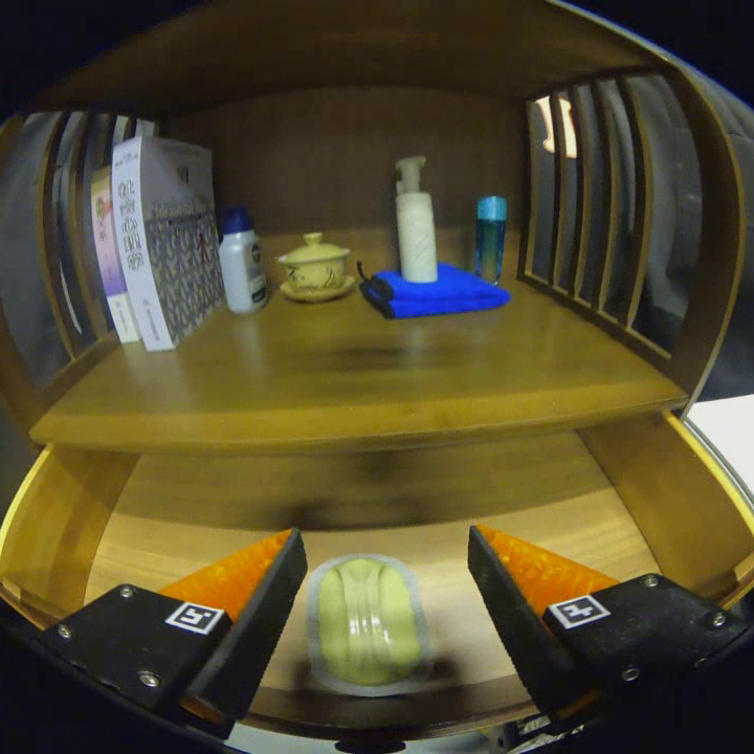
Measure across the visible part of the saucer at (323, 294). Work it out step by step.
Physical span ≈ 8.0 cm
Edges: (283, 294), (355, 285)
Span in the image = √((355 − 283)² + (294 − 285)²) = 73 px
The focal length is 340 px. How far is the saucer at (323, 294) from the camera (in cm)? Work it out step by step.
Distance from the camera = focal length × physical span / span in the image = 340 × 8.0 / 73 = 37.3 cm
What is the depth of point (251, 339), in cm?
28.7
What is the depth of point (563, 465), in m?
0.295
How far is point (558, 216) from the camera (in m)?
0.324
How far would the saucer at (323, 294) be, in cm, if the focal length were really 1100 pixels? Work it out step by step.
Distance from the camera = focal length × physical span / span in the image = 1100 × 8.0 / 73 = 120.5 cm
